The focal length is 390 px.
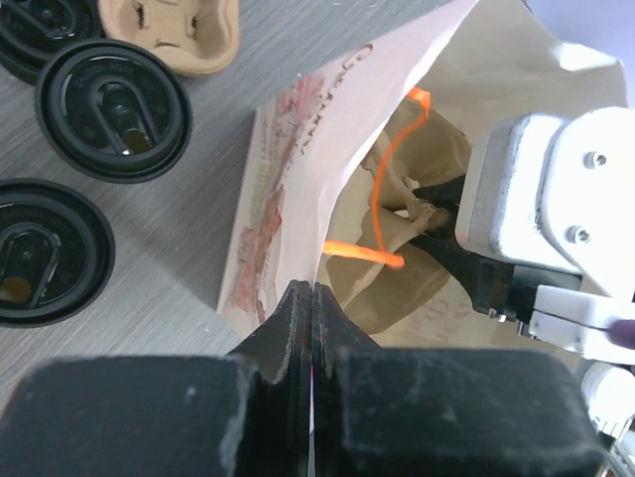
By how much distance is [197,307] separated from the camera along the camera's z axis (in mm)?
380

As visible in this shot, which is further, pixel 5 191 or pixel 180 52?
pixel 180 52

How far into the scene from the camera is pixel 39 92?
0.726 ft

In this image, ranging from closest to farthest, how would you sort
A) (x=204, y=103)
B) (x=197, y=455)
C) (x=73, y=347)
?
(x=197, y=455) < (x=73, y=347) < (x=204, y=103)

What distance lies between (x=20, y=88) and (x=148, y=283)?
18.7 cm

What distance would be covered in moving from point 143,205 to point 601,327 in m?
0.35

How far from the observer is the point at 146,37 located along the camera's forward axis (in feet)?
1.09

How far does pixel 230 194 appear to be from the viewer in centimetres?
38.8

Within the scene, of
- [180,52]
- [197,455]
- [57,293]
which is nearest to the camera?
[197,455]

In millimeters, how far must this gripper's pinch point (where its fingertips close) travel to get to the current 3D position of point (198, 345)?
272

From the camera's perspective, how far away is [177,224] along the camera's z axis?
0.37m

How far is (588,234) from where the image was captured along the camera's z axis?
103 mm

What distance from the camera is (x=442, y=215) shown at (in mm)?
241

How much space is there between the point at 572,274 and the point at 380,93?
0.08 m

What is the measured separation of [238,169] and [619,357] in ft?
1.14

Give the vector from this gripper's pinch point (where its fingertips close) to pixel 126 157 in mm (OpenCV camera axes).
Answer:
(-112, -68, 84)

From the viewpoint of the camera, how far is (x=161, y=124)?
0.804 ft

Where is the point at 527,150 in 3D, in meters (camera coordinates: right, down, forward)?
(0.055, -0.024, 0.102)

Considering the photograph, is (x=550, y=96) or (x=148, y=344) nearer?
(x=550, y=96)

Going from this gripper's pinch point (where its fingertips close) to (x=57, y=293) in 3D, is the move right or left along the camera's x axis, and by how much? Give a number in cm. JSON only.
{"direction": "left", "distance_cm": 15.0}

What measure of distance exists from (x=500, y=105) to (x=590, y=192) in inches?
5.99

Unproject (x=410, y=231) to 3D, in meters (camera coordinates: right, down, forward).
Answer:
(0.057, -0.006, 0.240)

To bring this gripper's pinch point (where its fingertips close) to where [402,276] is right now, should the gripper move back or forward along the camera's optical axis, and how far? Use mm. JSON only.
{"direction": "forward", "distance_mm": 135}

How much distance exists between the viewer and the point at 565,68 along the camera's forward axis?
19.3cm

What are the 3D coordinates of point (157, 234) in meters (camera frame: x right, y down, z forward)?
(-0.149, -0.006, 0.360)

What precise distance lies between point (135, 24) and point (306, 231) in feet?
0.96
